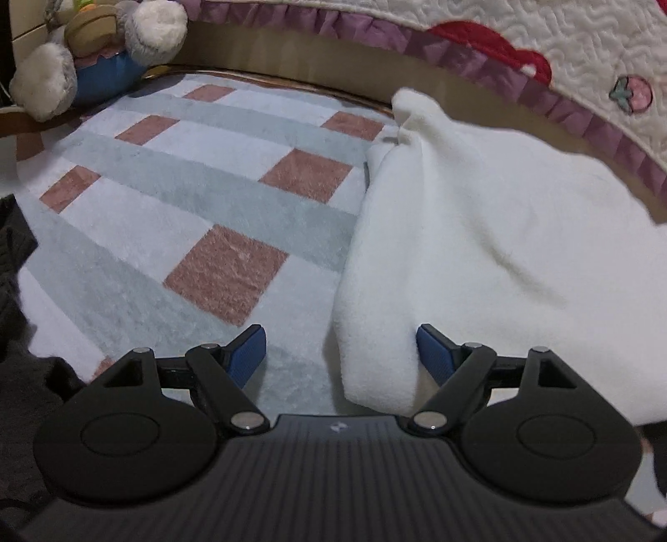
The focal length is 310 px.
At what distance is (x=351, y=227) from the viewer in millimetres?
257

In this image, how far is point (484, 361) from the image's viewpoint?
0.09 meters

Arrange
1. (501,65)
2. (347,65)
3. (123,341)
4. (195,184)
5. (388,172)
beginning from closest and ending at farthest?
(123,341) → (388,172) → (195,184) → (501,65) → (347,65)

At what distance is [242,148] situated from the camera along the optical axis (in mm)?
314

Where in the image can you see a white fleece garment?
(480,250)

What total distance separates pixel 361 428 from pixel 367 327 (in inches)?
3.47

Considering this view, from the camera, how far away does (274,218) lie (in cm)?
25.2

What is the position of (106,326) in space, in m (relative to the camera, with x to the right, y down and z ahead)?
(-0.160, 0.046, 0.168)

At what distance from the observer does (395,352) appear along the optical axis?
0.14m

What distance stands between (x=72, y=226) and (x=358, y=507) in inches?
12.57

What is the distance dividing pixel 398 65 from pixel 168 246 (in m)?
0.40

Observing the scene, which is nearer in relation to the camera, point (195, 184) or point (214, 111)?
point (195, 184)

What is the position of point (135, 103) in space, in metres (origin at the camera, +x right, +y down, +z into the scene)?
(-0.330, -0.254, 0.384)

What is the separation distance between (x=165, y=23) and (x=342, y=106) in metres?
0.33

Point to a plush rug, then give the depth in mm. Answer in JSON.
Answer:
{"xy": [175, 196], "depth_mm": 255}

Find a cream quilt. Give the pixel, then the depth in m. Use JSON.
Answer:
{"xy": [563, 54], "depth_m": 0.268}

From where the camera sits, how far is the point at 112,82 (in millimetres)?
365

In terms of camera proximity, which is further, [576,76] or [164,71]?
[164,71]

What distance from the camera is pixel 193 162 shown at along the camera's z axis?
0.954 feet

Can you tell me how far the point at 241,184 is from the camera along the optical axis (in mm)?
275
